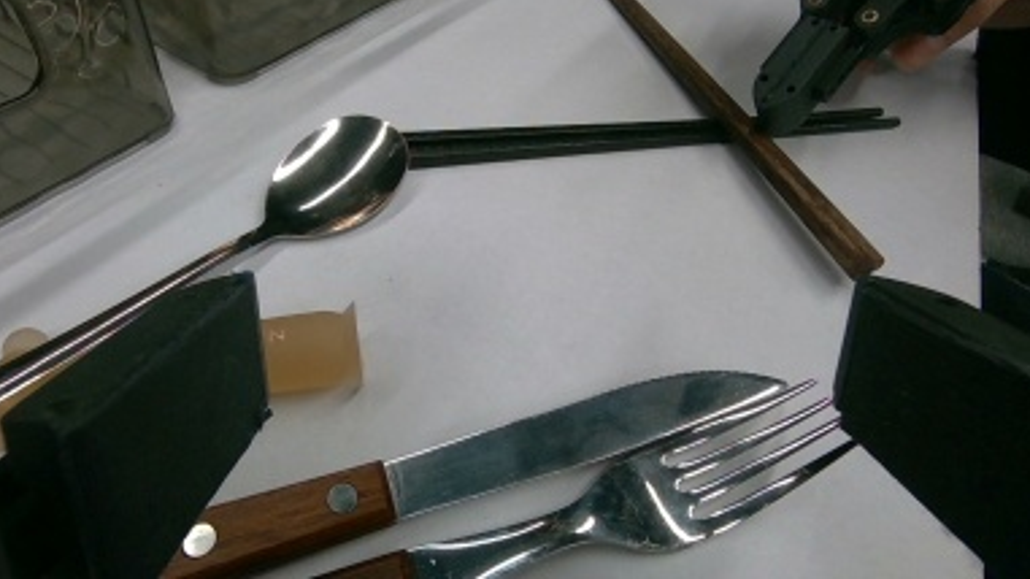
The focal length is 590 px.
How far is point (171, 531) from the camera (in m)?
0.066
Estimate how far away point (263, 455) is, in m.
0.131
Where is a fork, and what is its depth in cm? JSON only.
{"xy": [639, 512], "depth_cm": 13.0}
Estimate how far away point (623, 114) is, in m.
0.243
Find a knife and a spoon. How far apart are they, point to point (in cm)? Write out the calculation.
Knife: pixel (260, 531), depth ≈ 11.5 cm
Spoon: pixel (336, 179), depth ≈ 17.9 cm
Gap in the image plane ≈ 7.8 cm
Depth gap = 17.9 - 11.5 = 6.4 cm
Straight-line distance = √(gap in the image plane² + depth gap²) = √(7.8² + 6.4²) = 10.1 cm
